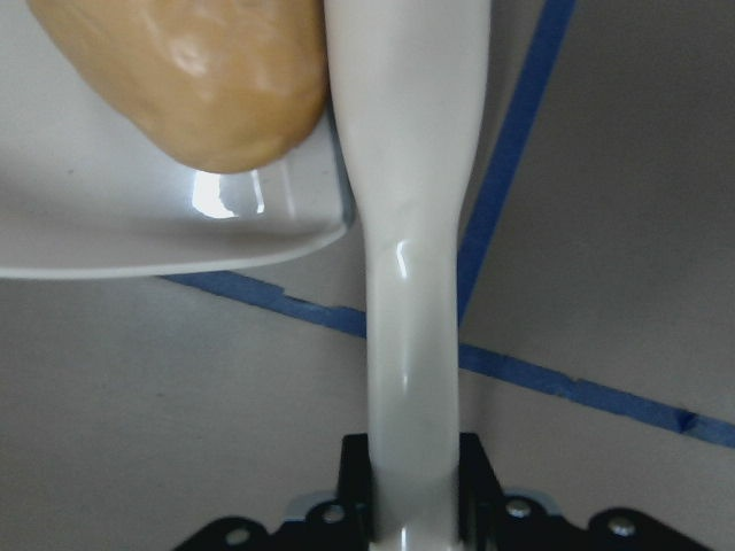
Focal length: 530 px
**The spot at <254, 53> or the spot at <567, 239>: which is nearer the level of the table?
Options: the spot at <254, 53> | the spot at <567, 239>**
the spot at <567, 239>

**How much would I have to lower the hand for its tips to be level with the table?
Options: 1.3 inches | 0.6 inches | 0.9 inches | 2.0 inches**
2.0 inches

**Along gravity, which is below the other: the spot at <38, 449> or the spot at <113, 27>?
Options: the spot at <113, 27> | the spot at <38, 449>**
the spot at <38, 449>

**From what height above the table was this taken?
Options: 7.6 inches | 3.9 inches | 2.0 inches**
7.6 inches

